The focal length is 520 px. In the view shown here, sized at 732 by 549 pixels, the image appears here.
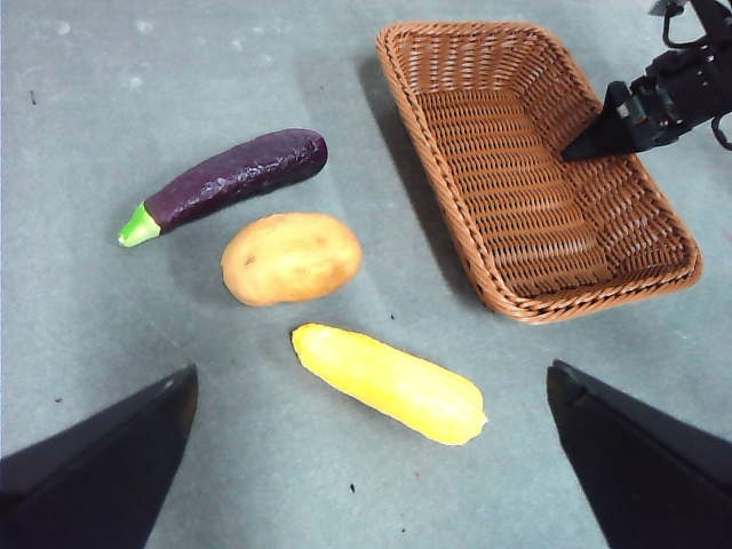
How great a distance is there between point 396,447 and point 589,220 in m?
0.28

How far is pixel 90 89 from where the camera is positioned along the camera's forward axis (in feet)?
1.42

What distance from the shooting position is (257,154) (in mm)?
393

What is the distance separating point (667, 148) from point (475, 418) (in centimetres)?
42.7

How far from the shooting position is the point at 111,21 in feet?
1.56

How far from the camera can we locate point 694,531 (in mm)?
82

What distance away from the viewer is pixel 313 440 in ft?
1.09

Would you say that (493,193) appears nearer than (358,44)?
Yes

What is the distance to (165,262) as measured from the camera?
37.1 cm

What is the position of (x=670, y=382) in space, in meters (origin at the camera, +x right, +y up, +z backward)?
(0.239, -0.087, -0.422)

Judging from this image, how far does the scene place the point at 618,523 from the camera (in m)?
0.10

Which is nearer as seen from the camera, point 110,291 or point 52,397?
point 52,397

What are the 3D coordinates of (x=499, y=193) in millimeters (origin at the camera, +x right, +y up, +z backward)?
(112, 74, -471)

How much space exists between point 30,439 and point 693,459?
13.17 inches

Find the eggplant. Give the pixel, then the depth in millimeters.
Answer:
(227, 176), 380 millimeters

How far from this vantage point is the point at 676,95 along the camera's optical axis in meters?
0.39

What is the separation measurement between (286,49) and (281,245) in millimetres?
268

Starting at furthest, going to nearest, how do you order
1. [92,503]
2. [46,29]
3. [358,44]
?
[358,44] > [46,29] > [92,503]
